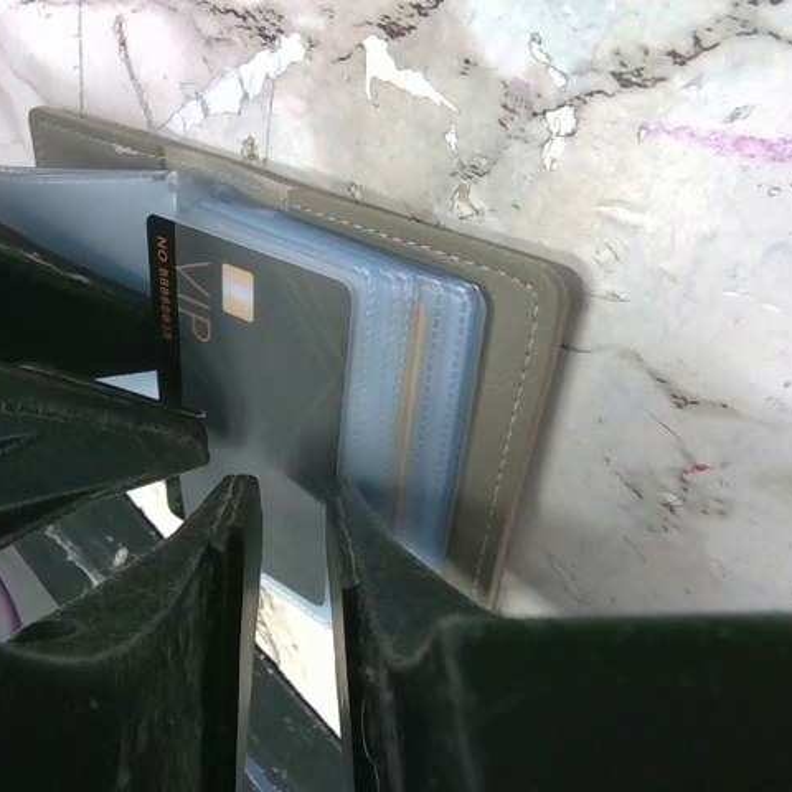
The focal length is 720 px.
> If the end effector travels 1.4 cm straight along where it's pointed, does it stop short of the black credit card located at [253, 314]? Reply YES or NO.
YES
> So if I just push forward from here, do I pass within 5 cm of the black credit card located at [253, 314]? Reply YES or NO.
YES
